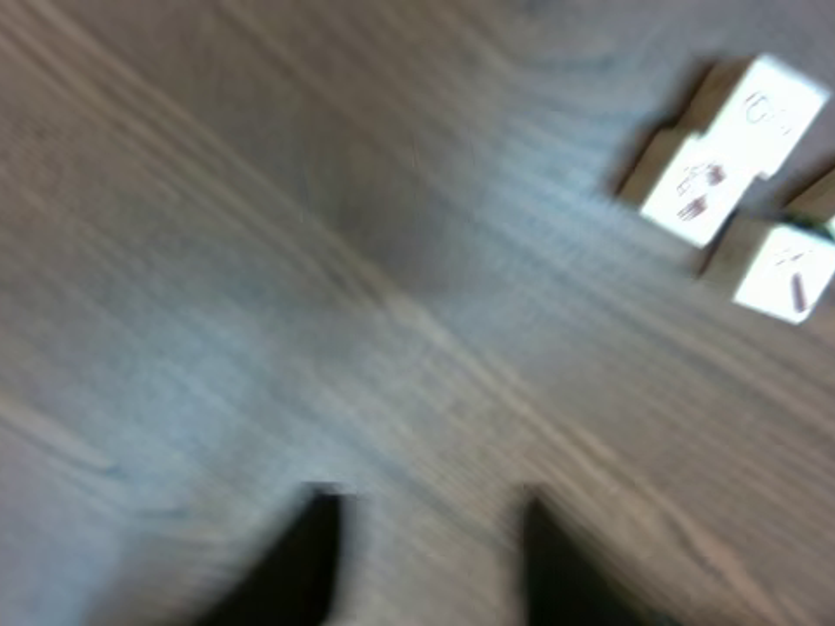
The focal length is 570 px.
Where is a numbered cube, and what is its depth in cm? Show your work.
Location: (757, 103)
Edge pixels: (707, 76), (800, 136)
Size in pixels = √((800 - 707)² + (136 - 76)²) = 111 px
Real size ≈ 3.9 cm
Depth = focal length · real size / size in pixels = 570 · 3.9 / 111 = 20.0 cm
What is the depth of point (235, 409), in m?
0.264
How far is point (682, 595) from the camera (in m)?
0.299
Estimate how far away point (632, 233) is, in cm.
23.3
